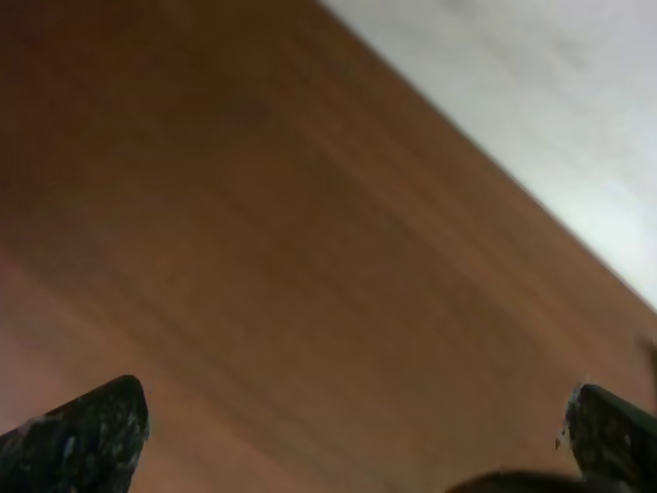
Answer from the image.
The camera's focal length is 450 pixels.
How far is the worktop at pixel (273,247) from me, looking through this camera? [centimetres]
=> 46.4 cm or so.
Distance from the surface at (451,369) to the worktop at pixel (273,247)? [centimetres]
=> roughly 23.4 cm
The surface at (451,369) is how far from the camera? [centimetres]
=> About 47.9 cm from the camera.
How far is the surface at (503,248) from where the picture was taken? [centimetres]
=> Close to 52.8 cm.
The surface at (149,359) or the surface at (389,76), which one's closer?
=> Going with the surface at (149,359).
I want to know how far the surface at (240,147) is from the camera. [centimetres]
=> The surface at (240,147) sits about 47.9 cm away.
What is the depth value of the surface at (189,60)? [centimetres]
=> 48.8 cm from the camera.
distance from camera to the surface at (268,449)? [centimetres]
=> Looks like 42.1 cm.
